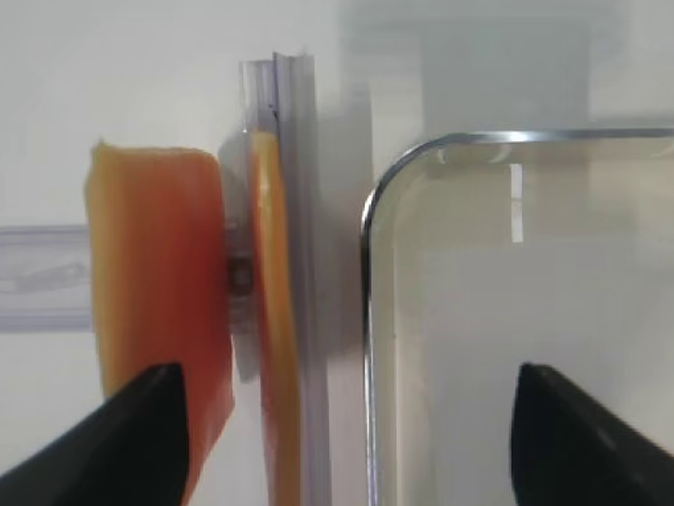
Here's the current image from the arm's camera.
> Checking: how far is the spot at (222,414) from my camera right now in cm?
19.1 centimeters
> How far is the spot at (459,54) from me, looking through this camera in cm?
19.7 centimeters
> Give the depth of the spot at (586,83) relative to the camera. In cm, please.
19.7 centimeters
